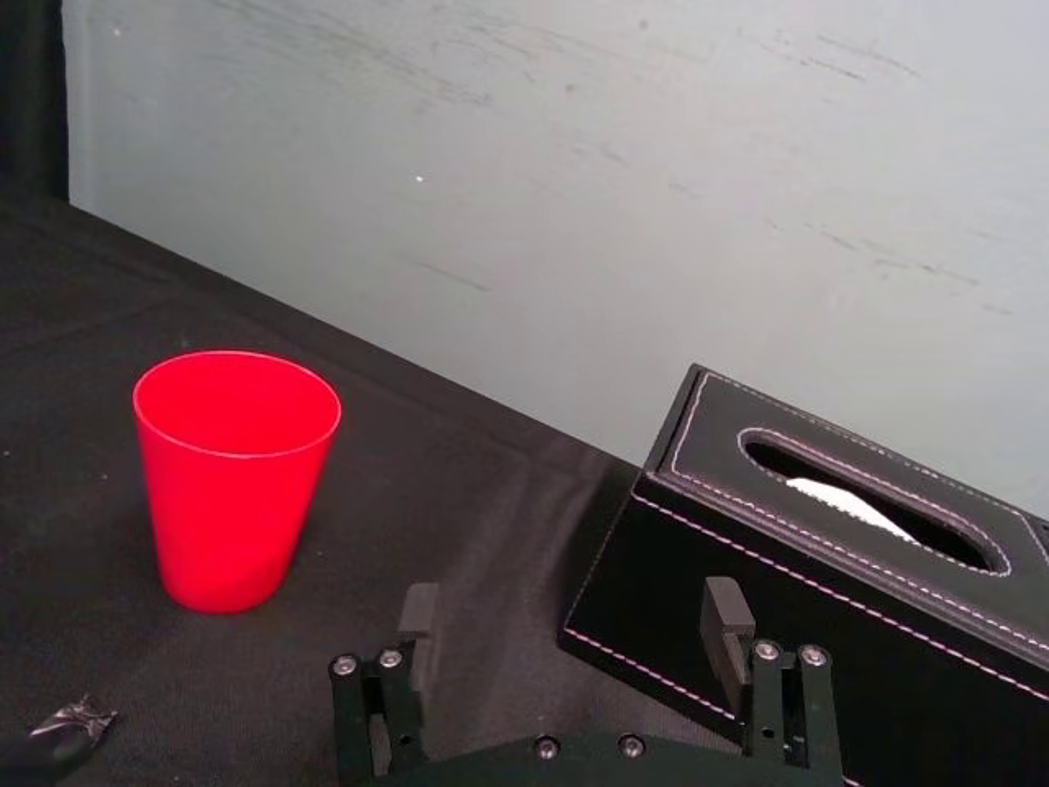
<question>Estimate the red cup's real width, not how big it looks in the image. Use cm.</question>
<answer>5.8 cm</answer>
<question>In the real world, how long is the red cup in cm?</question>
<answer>9.4 cm</answer>
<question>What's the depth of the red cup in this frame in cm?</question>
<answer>19.5 cm</answer>
